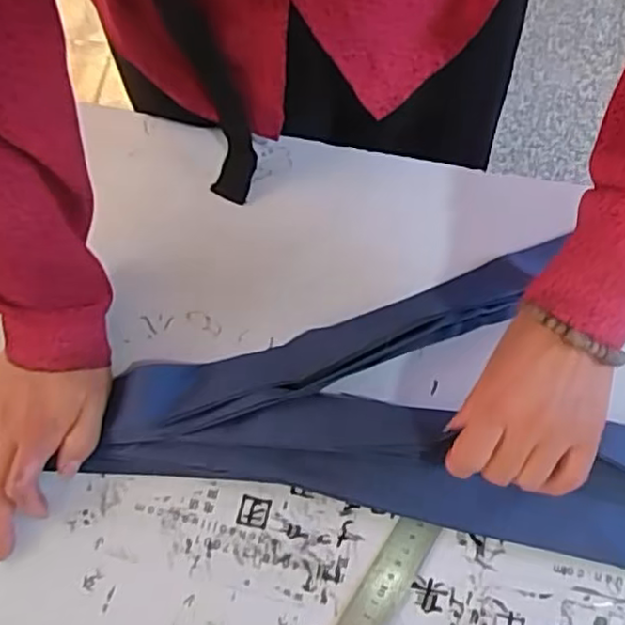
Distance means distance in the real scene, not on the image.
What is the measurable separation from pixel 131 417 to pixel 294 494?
0.420 feet

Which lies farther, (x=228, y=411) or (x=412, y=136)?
(x=412, y=136)

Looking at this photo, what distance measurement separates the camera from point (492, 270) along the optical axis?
0.517 m

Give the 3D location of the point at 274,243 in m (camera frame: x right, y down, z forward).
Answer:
(-0.029, -0.055, 0.562)

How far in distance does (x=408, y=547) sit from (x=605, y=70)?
1.368m

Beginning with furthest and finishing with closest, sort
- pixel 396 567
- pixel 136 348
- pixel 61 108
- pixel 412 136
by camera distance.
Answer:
pixel 412 136
pixel 136 348
pixel 396 567
pixel 61 108

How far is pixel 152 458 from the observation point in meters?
0.487

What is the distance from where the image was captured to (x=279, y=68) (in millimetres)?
488

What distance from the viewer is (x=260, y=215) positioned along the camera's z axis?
56.9 cm

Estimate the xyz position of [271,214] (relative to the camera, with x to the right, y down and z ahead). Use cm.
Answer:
(-3.3, -8.0, 56.9)

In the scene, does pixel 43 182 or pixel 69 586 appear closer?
pixel 43 182

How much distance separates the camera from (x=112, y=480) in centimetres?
50.2

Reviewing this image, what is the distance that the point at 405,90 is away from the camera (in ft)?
1.711

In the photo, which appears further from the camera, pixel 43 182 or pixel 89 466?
pixel 89 466

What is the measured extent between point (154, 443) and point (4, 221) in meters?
0.173

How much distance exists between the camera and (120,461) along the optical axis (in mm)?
495

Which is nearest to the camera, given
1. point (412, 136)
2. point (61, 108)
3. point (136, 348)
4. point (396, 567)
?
point (61, 108)

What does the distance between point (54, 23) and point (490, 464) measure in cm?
35.0

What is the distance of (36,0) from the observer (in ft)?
1.231

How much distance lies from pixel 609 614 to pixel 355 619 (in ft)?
0.560

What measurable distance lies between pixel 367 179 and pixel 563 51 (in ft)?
3.848

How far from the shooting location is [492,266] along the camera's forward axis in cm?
51.9

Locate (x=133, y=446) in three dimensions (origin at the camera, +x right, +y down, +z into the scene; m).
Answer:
(-0.125, 0.096, 0.488)
